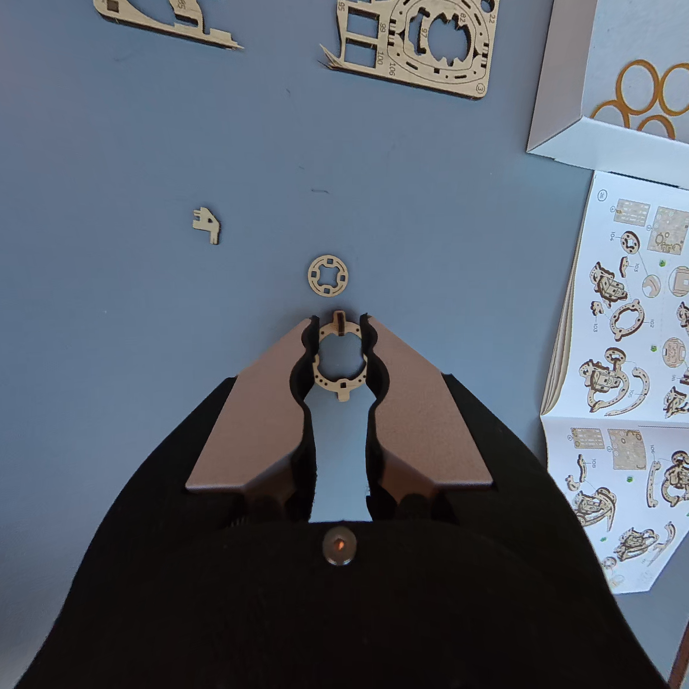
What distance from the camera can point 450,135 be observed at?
15.6cm

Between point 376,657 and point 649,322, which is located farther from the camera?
point 649,322

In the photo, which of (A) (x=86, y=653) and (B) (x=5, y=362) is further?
(B) (x=5, y=362)

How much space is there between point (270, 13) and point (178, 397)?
0.191m

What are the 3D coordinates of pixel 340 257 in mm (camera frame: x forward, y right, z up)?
(157, -2, 48)

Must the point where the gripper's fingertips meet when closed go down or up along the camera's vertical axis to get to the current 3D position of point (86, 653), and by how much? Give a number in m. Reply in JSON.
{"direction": "down", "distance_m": 0.055}

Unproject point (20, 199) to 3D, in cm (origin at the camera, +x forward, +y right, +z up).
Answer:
(13.0, -14.5, 6.5)

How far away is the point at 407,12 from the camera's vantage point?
14.0 cm

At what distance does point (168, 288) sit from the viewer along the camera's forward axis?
0.146 metres

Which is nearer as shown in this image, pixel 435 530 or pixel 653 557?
pixel 435 530

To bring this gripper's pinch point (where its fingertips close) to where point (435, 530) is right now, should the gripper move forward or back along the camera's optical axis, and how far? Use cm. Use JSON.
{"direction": "back", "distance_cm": 10.1}

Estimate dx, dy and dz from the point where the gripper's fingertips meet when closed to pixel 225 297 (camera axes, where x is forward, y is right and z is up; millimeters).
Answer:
(-2, -61, 11)

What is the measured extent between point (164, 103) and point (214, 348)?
11.6 cm

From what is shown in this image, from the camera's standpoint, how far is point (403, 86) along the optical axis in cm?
14.8

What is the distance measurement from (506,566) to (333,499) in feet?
0.492

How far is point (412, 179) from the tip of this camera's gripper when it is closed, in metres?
0.085

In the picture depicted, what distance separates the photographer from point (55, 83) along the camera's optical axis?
0.125 meters

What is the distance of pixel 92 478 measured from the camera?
15.4cm

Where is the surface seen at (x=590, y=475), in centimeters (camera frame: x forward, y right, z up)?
(19.3, 16.4, -8.7)

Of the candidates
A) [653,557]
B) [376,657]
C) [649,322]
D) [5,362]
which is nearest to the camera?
[376,657]

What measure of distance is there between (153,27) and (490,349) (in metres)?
0.231

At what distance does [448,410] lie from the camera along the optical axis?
0.082 metres

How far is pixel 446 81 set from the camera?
0.486 feet

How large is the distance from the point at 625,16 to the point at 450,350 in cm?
20.7

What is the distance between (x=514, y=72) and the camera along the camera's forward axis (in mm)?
156

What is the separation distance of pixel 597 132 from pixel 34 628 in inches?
15.57

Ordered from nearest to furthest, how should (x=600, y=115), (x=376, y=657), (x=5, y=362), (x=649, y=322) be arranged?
1. (x=376, y=657)
2. (x=5, y=362)
3. (x=600, y=115)
4. (x=649, y=322)
